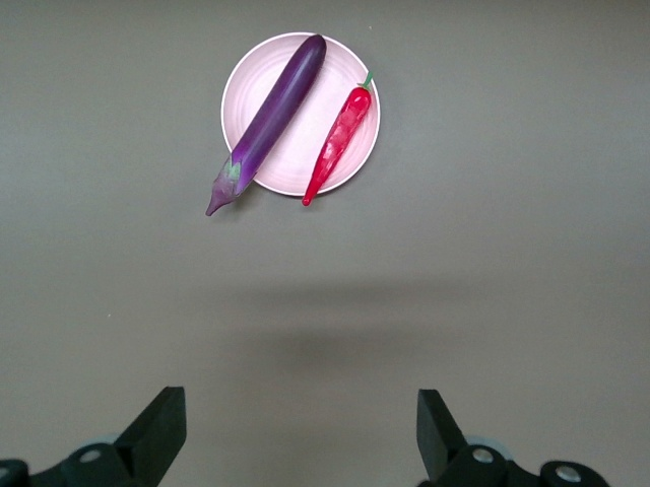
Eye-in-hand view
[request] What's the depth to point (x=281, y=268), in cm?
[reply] 53.2
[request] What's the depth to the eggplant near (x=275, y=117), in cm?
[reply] 46.7
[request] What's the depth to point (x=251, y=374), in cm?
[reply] 54.8
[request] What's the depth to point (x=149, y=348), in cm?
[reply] 54.9
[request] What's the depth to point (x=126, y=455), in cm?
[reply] 11.1
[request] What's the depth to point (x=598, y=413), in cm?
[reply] 53.8
